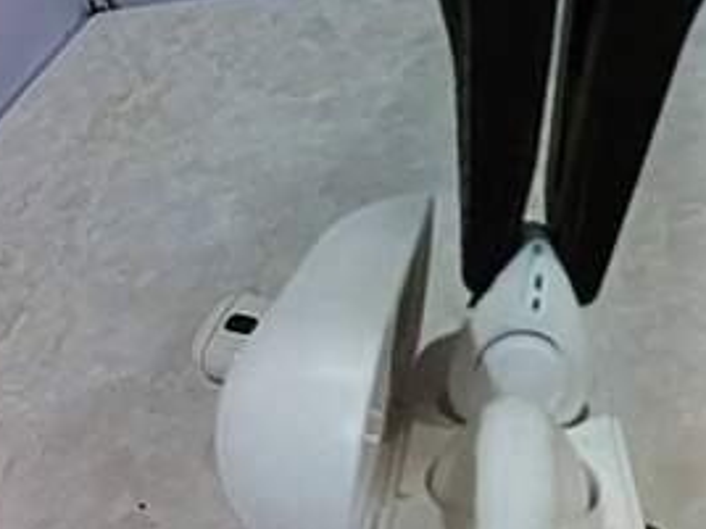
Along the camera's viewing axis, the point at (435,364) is 9.8 centimetres out.
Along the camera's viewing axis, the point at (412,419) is 9.2 centimetres out.
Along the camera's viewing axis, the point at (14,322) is 57.7 centimetres out.
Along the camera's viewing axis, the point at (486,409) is 8.6 centimetres out.
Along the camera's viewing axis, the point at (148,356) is 51.9 centimetres out.
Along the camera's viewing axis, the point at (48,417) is 50.5 centimetres out.
